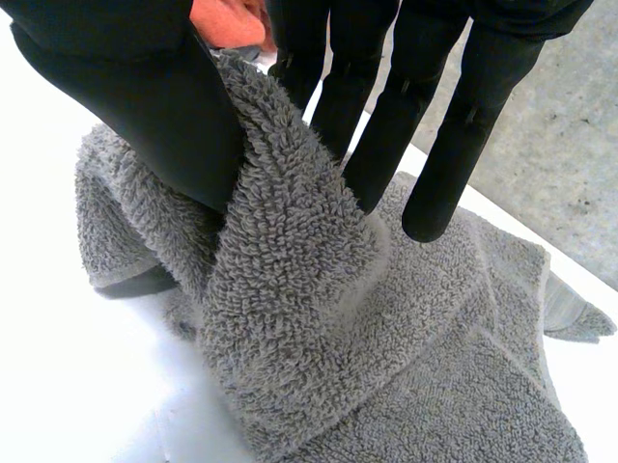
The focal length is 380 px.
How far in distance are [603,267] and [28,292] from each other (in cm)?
67.3

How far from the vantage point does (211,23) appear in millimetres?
537

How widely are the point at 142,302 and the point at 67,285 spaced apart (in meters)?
0.040

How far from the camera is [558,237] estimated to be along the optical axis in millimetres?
576

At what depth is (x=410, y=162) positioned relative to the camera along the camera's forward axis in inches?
23.17

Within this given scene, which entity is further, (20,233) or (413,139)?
(413,139)

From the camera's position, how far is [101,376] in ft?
0.558

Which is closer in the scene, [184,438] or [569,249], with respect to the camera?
[184,438]

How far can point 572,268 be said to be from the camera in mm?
530

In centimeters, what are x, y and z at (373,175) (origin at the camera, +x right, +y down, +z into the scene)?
(2.3, -1.8, 13.2)

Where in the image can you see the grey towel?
[291,288]

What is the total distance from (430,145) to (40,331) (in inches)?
24.98

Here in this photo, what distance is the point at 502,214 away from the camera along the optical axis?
1.941ft

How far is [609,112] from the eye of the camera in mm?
509

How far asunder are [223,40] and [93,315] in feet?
1.618

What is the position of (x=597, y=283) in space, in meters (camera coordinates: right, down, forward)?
(0.408, 0.077, 0.527)

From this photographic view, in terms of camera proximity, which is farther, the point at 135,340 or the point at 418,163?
the point at 418,163

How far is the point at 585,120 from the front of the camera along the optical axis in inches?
20.75
